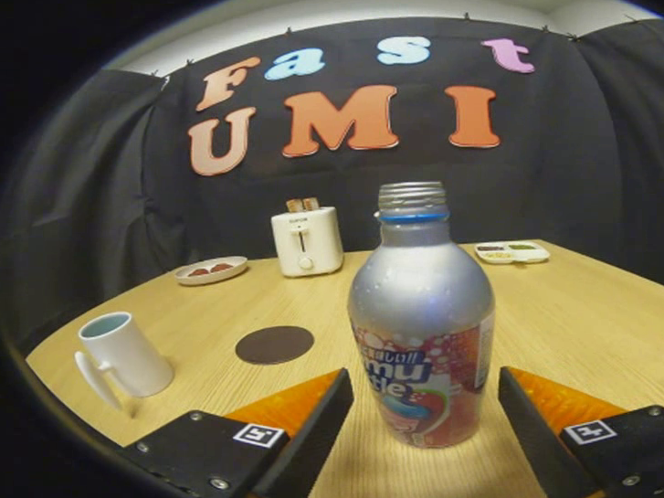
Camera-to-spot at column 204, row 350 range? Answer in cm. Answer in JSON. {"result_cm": 35.4}
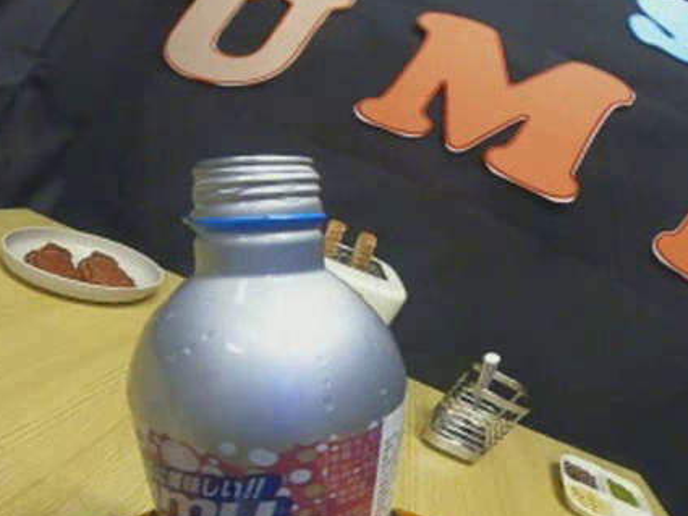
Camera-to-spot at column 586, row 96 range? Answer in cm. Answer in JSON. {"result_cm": 73.3}
